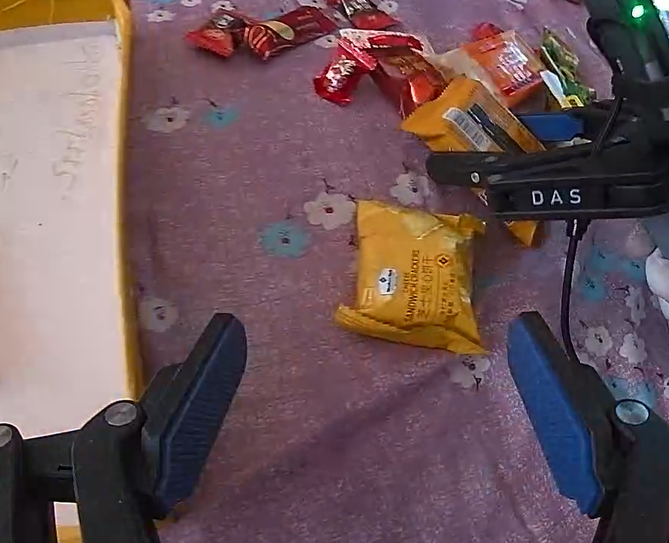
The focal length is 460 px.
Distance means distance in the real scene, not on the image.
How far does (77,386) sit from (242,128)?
0.548 ft

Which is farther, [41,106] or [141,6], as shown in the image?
[141,6]

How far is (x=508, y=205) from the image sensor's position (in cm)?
18.8

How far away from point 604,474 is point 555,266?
20.5 centimetres

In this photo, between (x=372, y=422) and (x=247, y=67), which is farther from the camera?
(x=247, y=67)

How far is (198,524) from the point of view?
0.149 meters

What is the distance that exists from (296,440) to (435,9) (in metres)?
0.374

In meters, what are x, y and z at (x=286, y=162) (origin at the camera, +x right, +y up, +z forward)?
(-0.027, 0.059, 0.249)

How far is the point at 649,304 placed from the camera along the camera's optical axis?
0.243m

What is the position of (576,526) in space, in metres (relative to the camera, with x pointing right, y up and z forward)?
(0.105, -0.123, 0.169)

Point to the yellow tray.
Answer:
[115, 125]

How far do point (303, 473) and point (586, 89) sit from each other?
12.76 inches

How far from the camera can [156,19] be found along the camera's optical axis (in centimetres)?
29.3

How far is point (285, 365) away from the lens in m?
0.192

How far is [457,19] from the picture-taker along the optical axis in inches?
14.51

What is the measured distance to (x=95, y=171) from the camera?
21.7 centimetres

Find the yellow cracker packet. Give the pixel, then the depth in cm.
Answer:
(415, 284), 19.2 cm

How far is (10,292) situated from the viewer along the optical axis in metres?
0.176

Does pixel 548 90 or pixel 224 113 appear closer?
pixel 224 113
